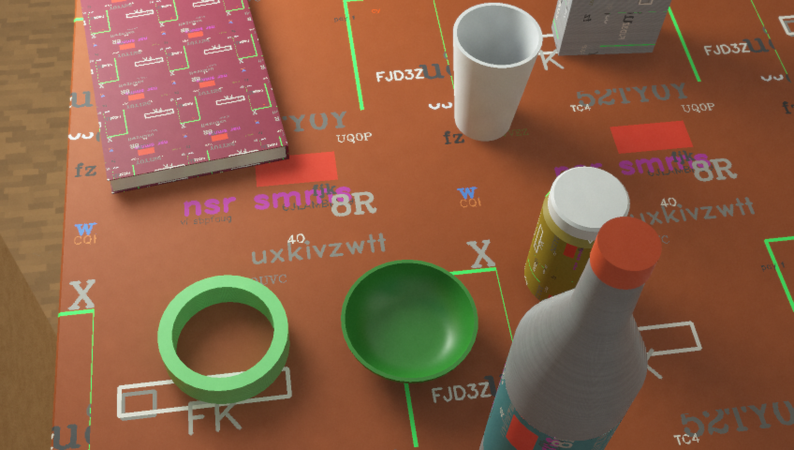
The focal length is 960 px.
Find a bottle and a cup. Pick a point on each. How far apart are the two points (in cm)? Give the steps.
Bottle: at (579, 352), depth: about 50.1 cm
Cup: at (486, 83), depth: about 78.9 cm
Difference in the image plane: about 18.2 cm
Depth difference = 78.9 - 50.1 = 28.8 cm
Distance = sqrt(difference in the image plane^2 + depth difference^2) = sqrt(18.2^2 + 28.8^2) = 34.1 cm
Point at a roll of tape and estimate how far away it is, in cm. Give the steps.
Position in the image: (211, 296)
Opposite edges: (161, 355), (287, 323)
Size in pixels = sqrt((287 - 161)^2 + (355 - 323)^2) = 130 px
Actual size: about 9.5 cm
Distance = focal length * actual size / size in pixels = 960 * 9.5 / 130 = 70.2 cm
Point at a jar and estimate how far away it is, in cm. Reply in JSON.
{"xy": [571, 228], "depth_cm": 68.0}
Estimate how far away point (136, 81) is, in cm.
86.0
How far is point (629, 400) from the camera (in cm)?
52.8
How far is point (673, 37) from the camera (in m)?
0.944
